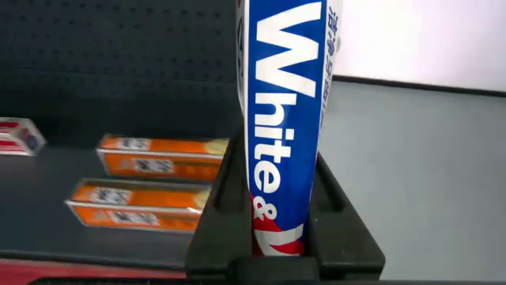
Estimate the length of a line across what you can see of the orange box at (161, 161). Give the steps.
Actual size ≈ 4.9 cm
Edges: (161, 176), (163, 139)
Size in pixels = √((163 - 161)² + (176 - 139)²) = 37 px
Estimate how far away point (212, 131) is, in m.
0.412
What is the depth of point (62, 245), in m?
0.273
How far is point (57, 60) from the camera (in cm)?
41.5
